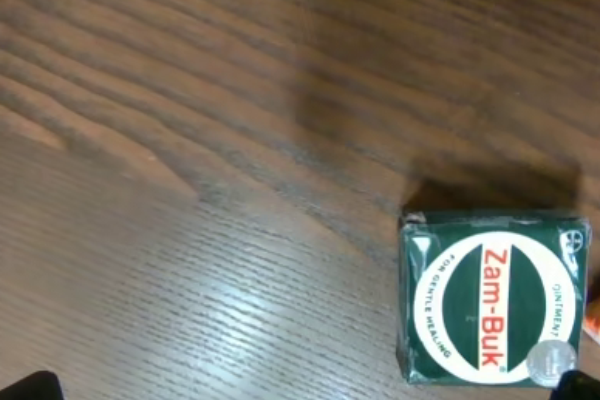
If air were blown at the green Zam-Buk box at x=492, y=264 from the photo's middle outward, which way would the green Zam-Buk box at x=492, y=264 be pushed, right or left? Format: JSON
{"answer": "right"}
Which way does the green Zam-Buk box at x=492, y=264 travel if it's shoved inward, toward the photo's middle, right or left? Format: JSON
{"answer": "left"}
